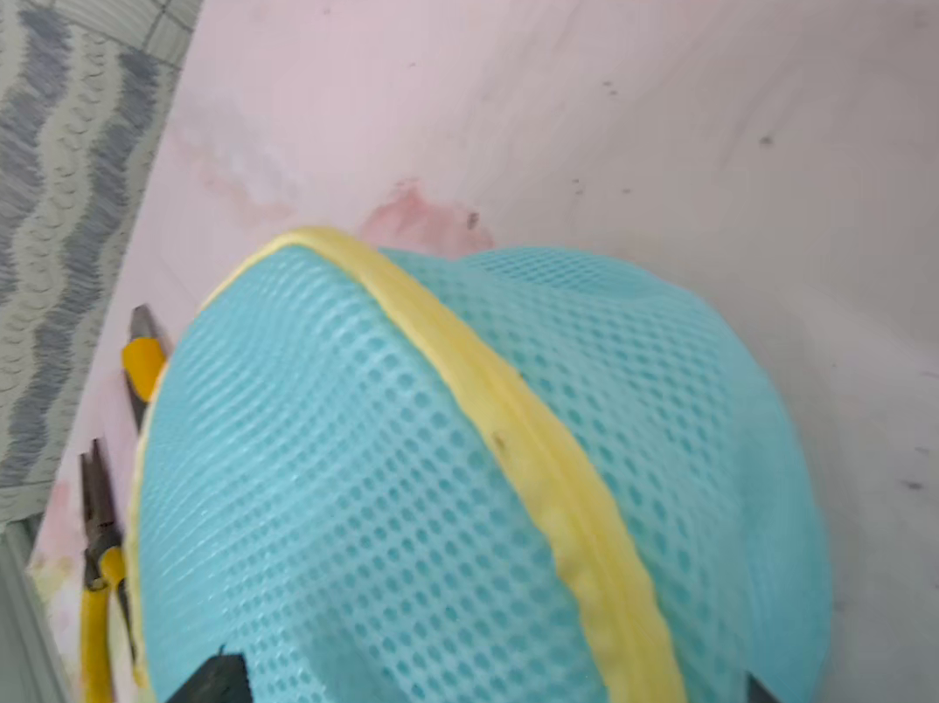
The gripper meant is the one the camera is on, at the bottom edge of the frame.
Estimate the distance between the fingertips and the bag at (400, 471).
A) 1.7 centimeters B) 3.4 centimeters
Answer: B
